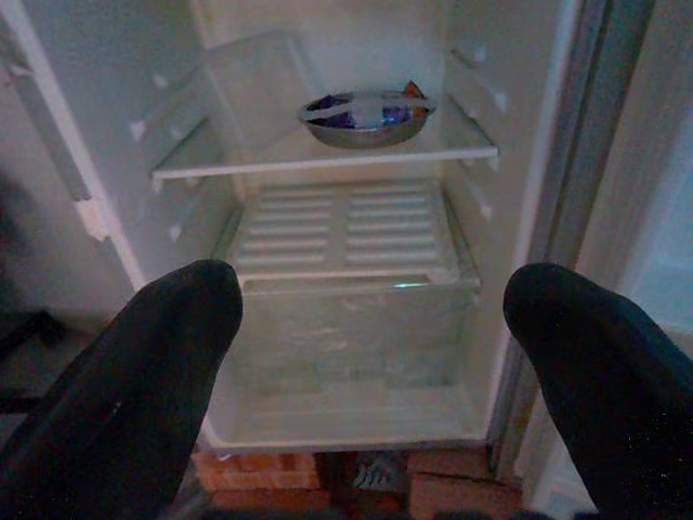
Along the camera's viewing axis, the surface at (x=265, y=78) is 0.59 m out.
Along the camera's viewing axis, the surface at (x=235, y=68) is 0.56 m out.
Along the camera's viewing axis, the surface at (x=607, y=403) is 0.07 m out.
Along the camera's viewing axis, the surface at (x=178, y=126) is 0.55 m out.
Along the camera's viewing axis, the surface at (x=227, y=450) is 0.66 m out.
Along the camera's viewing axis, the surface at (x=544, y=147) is 0.37 m out.
